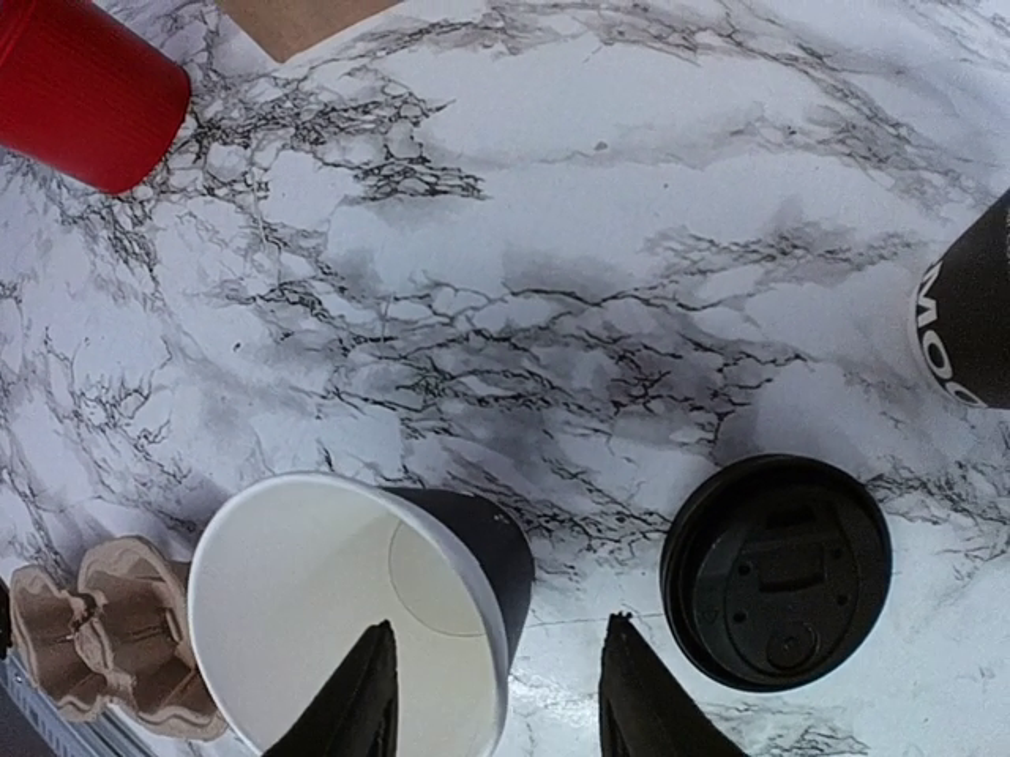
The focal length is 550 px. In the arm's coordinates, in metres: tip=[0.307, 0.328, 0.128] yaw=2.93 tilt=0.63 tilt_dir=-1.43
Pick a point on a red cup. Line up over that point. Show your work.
Red cup: pixel (92, 101)
Spot straight below the gripper: (512, 629)
Offset right in the image ~ -0.247 m
Offset up in the image ~ 0.227 m
Image right, in the arm's axes = (cos(yaw), sin(yaw)) = (cos(2.93), sin(2.93)) = (-0.978, 0.210)
Image up, in the arm's axes = (-sin(yaw), cos(yaw)) = (-0.210, -0.978)
Move = offset right * image right + offset up * image up = -0.247 * (-0.978, 0.210) + 0.227 * (-0.210, -0.978) = (0.194, -0.274) m
Goal = tip + move = (0.307, 0.328) + (0.194, -0.274) = (0.501, 0.054) m
Length of the move = sqrt(0.194**2 + (-0.274)**2) = 0.336 m
Lined up already (within 0.02 m)? 0.336 >= 0.02, so no
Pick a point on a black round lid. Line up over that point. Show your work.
Black round lid: pixel (777, 552)
Spot straight below the gripper: (512, 629)
Offset right in the image ~ 0.075 m
Offset up in the image ~ 0.000 m
Image right, in the arm's axes = (cos(yaw), sin(yaw)) = (cos(2.93), sin(2.93)) = (-0.978, 0.210)
Image up, in the arm's axes = (-sin(yaw), cos(yaw)) = (-0.210, -0.978)
Move = offset right * image right + offset up * image up = 0.075 * (-0.978, 0.210) + 0.000 * (-0.210, -0.978) = (-0.073, 0.016) m
Goal = tip + move = (0.307, 0.328) + (-0.073, 0.016) = (0.234, 0.344) m
Length of the move = sqrt((-0.073)**2 + 0.016**2) = 0.075 m
Lined up already (within 0.02 m)? 0.075 >= 0.02, so no
